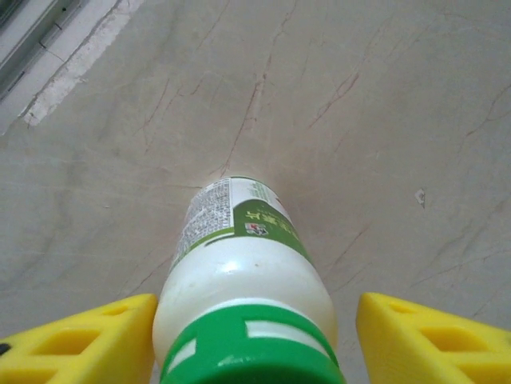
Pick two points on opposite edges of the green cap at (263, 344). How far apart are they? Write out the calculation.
True size ≈ 3.3 cm
Opposite edges: (172, 344), (328, 344)
Apparent size = 328 - 172 = 156 px
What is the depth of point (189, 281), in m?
0.07
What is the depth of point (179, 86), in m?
0.14
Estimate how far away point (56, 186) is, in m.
0.14
